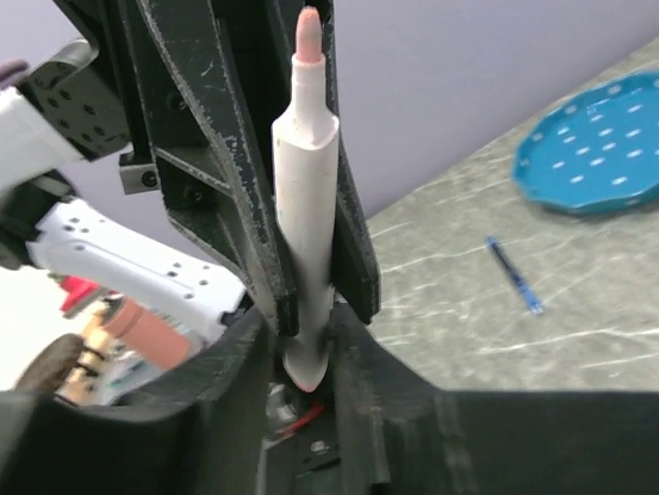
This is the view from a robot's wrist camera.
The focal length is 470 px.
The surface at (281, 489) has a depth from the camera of 45.3 centimetres.
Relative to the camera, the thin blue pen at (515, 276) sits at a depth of 45.8 centimetres.
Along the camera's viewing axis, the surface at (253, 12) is 13.0 centimetres out.
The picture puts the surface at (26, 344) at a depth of 223.9 centimetres.
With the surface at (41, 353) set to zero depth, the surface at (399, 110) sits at -115.7 centimetres.
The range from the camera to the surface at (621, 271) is 39.6 centimetres.
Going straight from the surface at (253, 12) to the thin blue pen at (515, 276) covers 39.6 centimetres.
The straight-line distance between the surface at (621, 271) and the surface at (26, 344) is 256.9 centimetres.
